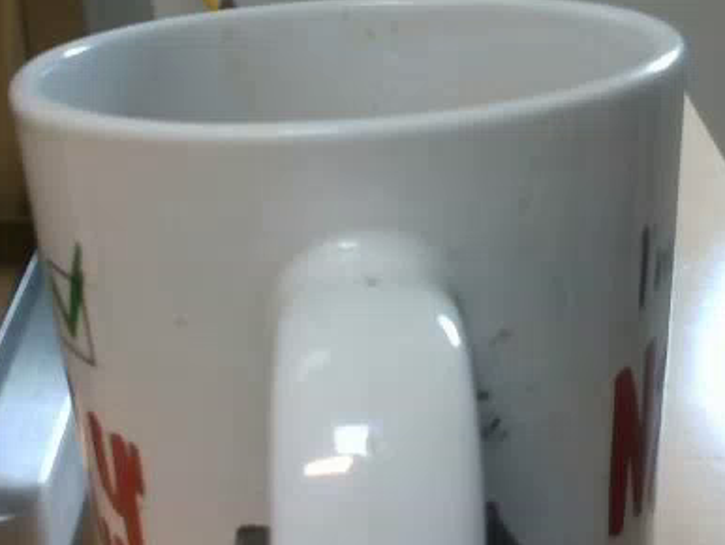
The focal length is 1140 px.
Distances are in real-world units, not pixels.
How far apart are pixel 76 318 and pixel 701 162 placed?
491 millimetres

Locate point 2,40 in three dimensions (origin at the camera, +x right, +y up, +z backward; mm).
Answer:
(-106, 68, -345)

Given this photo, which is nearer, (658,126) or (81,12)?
(658,126)

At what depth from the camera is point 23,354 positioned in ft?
1.061

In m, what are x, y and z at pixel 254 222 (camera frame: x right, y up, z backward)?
(-0.011, 0.005, -0.116)

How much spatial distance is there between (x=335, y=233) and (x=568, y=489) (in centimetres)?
4.9

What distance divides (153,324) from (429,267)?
0.032 m

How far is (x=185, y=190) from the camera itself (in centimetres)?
11.6

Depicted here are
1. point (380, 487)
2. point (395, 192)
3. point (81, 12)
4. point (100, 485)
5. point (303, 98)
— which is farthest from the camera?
point (81, 12)

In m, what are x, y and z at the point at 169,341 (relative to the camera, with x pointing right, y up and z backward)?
(-0.021, -0.007, -0.124)

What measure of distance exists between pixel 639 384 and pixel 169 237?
0.213 feet

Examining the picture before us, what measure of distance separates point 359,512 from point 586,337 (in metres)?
0.056

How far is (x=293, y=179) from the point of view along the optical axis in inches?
4.49

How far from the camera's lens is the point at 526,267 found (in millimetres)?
125

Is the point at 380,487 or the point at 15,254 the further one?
the point at 15,254

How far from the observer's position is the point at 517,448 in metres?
0.135

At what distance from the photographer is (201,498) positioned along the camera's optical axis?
5.22 inches

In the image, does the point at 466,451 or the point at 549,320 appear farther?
the point at 549,320

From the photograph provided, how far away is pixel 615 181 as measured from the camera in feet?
0.421

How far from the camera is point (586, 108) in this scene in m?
0.123

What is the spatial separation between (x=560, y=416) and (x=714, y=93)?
1.031 metres

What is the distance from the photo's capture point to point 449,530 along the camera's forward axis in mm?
88

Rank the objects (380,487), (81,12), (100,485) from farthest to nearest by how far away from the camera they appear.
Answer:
(81,12)
(100,485)
(380,487)
